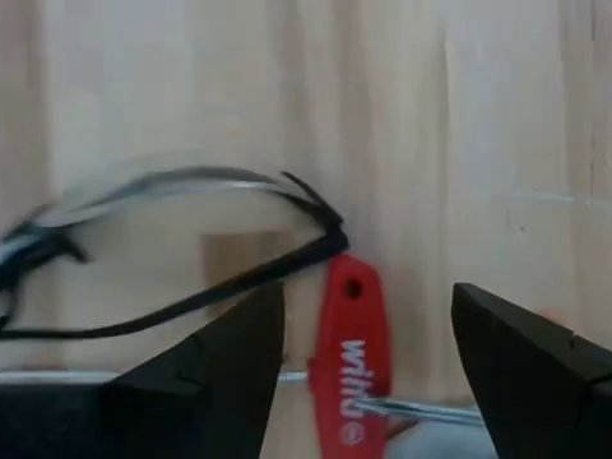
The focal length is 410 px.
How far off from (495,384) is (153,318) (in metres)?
0.103

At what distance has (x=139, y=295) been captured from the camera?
0.136m

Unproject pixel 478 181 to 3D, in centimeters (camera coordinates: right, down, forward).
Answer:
(6.0, -1.7, 13.9)

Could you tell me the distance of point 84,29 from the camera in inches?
5.34

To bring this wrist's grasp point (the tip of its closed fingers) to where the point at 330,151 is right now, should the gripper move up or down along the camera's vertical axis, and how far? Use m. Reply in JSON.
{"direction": "up", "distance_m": 0.045}

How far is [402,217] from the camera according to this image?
0.454ft

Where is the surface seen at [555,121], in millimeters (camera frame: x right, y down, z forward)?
(89, -38, 140)

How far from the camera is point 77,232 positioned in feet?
0.443

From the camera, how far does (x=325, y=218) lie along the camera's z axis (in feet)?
0.445

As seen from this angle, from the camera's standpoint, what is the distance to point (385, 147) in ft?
0.453

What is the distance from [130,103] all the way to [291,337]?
0.301ft

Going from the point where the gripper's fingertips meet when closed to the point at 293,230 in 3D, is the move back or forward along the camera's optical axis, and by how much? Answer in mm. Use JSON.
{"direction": "forward", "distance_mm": 29}

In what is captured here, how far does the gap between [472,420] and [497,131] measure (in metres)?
0.098

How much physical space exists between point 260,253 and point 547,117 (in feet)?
0.363

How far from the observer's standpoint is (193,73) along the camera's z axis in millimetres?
136

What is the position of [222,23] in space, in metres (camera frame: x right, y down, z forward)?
(-0.027, -0.067, 0.137)

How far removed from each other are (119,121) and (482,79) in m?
0.122

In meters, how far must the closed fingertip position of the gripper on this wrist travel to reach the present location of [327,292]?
0.027

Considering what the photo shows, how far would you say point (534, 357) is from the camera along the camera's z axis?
0.067m

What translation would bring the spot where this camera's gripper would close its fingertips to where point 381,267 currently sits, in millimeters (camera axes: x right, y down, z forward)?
(8, -6, 30)

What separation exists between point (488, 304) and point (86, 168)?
12.5cm

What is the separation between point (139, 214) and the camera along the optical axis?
0.136 m
